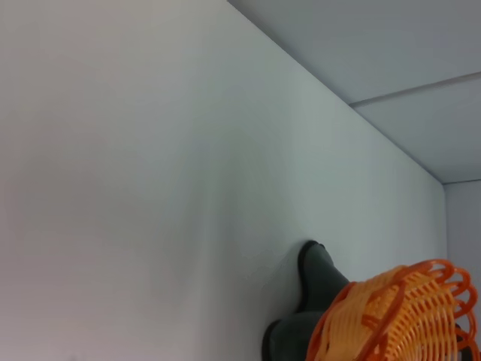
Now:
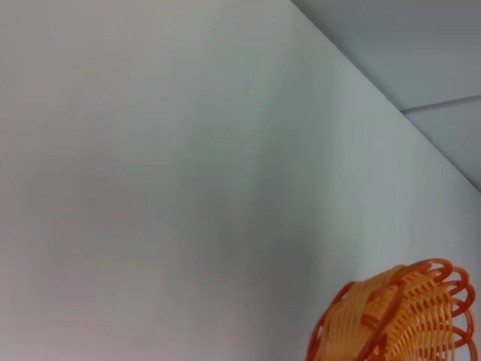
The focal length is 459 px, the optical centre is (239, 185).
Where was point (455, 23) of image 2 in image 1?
[391, 16]
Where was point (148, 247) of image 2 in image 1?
[72, 264]
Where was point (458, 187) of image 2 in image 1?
[413, 176]
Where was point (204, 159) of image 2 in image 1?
[132, 167]
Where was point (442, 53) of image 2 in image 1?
[381, 45]
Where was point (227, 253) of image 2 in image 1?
[163, 264]
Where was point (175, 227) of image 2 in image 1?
[102, 241]
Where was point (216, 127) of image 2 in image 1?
[145, 134]
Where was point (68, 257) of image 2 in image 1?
out of view
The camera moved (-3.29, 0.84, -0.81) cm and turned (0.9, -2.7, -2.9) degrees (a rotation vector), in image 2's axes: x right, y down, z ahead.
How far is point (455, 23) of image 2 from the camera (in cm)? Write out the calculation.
In image 1: (391, 16)
Lens distortion: small
With the camera's turn undone = (391, 16) rotated by (-0.9, 2.7, 2.9) degrees = (423, 30)
Parallax in x = 423 - 455 = -32 px
Pixels from centre = 423 - 239 = 184 px
Depth = (focal length · move right - pixels from centre · move ahead) / parallax = (459 · (-3.29) - 184 · (-0.81)) / (-32) = (-1510.11 - (-149.04)) / (-32) = -1361.07 / (-32) = 42.5 cm
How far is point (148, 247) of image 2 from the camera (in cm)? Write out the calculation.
In image 1: (72, 264)
Lens distortion: small
With the camera's turn undone = (72, 264) rotated by (-0.9, 2.7, 2.9) degrees = (92, 262)
Parallax in x = 92 - 148 = -56 px
Pixels from centre = 92 - 239 = -147 px
Depth = (focal length · move right - pixels from centre · move ahead) / parallax = (459 · (-3.29) - (-147) · (-0.81)) / (-56) = (-1510.11 - 119.07) / (-56) = -1629.18 / (-56) = 29.1 cm
